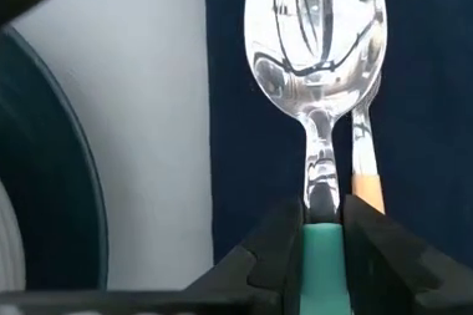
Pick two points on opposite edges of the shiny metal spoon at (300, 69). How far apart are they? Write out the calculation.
Real span ~ 3.6 cm
Edge pixels: (252, 69), (379, 69)
Span in the image = 379 - 252 = 127 px
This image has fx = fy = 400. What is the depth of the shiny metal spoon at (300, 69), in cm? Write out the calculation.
Distance = focal length * real span / span in the image = 400 * 3.6 / 127 = 11.3 cm
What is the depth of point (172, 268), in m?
0.16
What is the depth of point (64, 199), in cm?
13.9
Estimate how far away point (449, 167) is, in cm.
16.9
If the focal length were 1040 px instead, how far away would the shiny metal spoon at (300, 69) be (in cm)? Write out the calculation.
Distance = focal length * real span / span in the image = 1040 * 3.6 / 127 = 29.5 cm
